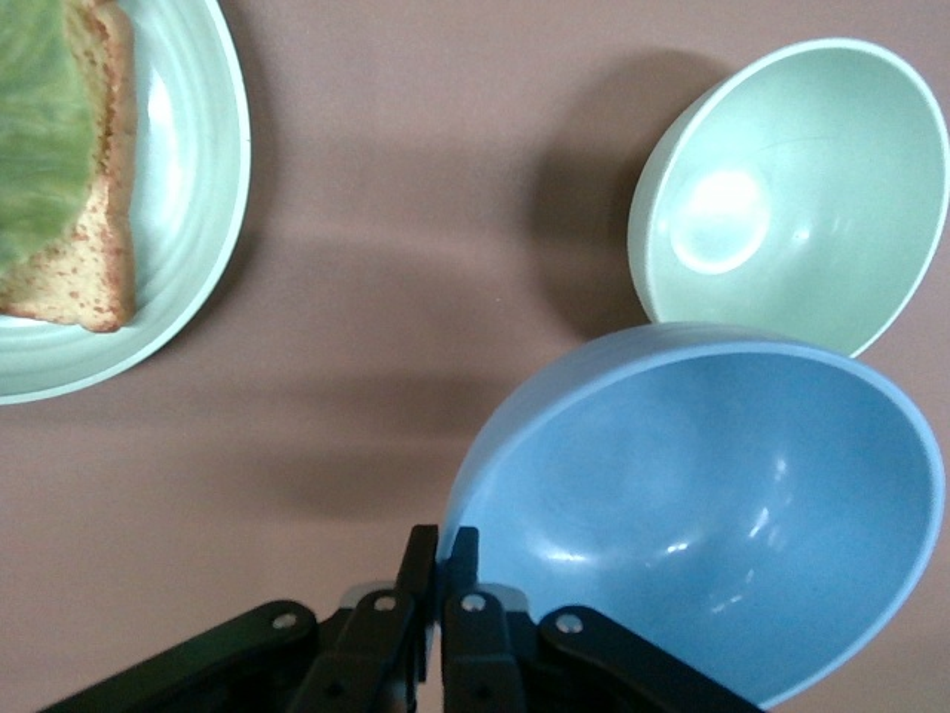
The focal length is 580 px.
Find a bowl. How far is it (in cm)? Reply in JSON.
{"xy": [728, 489], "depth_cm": 18.8}
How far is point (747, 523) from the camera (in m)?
0.186
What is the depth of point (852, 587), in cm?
16.2
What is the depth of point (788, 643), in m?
0.171
